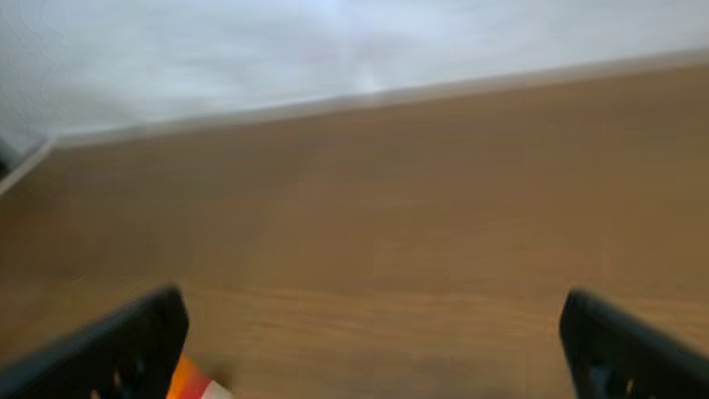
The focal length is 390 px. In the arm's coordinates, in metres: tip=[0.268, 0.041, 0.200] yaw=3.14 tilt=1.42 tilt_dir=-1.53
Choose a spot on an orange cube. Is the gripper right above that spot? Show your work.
Orange cube: at (191, 379)
Where the gripper would land: below the image
Offset right in the image ≈ -0.189 m
Offset up in the image ≈ 0.083 m
Image right, in the arm's axes = (cos(yaw), sin(yaw)) = (cos(3.14), sin(3.14)) = (-1.000, 0.002)
Image up, in the arm's axes = (-sin(yaw), cos(yaw)) = (-0.002, -1.000)
Move = offset right · image right + offset up · image up = -0.189 · (-1.000, 0.002) + 0.083 · (-0.002, -1.000) = (0.189, -0.083) m
Goal = tip + move = (0.268, 0.041) + (0.189, -0.083) = (0.457, -0.042) m
Distance to move = √(0.189² + (-0.083)²) = 0.206 m
Lined up (within 0.02 m)? 0.206 ≥ 0.02, so no
